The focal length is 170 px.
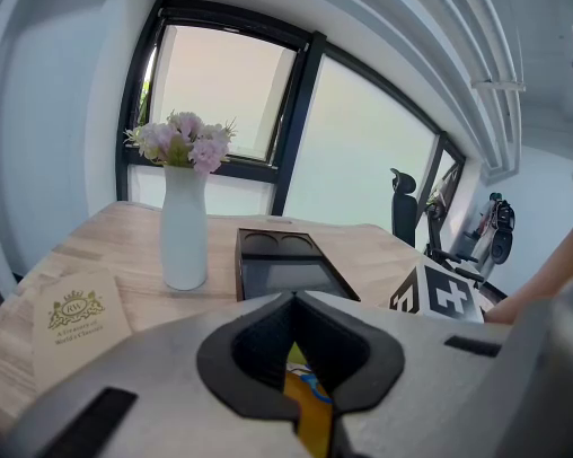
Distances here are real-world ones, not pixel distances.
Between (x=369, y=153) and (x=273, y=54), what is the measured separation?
1.00 metres

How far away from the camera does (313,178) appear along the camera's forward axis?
3.723ft

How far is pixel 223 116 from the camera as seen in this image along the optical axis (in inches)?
34.25

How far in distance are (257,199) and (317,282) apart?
32.39 inches

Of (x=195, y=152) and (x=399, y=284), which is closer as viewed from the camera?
(x=399, y=284)

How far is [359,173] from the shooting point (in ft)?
4.08

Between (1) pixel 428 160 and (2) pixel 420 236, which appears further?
(2) pixel 420 236

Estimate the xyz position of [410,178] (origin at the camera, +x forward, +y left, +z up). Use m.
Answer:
(1.058, -0.920, 0.356)

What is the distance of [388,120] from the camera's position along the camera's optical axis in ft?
3.63

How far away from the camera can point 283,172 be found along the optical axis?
37.05 inches

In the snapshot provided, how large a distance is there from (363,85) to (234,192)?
3.939 ft

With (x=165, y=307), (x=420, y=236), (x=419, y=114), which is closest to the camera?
(x=165, y=307)

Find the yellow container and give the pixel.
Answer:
(306,402)

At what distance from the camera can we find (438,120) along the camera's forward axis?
1137mm

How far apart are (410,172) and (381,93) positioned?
2.849 ft

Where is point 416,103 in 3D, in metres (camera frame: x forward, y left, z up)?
(1.041, -1.172, 1.099)

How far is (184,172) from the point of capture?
0.22m

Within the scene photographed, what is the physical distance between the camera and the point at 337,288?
1.068ft
